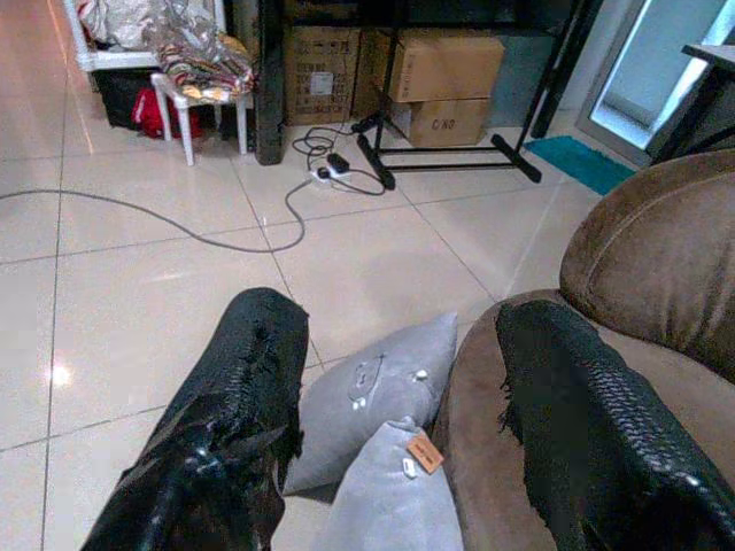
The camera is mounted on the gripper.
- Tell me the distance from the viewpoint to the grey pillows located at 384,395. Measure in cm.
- roughly 67.0 cm
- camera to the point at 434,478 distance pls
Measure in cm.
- roughly 55.9 cm
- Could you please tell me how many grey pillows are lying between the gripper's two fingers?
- There are two grey pillows between the gripper's fingers.
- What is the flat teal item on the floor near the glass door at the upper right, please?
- It appears to be a floor mat.
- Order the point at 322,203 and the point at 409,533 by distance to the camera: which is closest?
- the point at 409,533
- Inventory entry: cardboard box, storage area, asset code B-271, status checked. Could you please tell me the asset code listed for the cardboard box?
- B-271
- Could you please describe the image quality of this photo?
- Somewhat grainy and soft, but well lit.
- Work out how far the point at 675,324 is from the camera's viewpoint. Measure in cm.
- roughly 74.3 cm
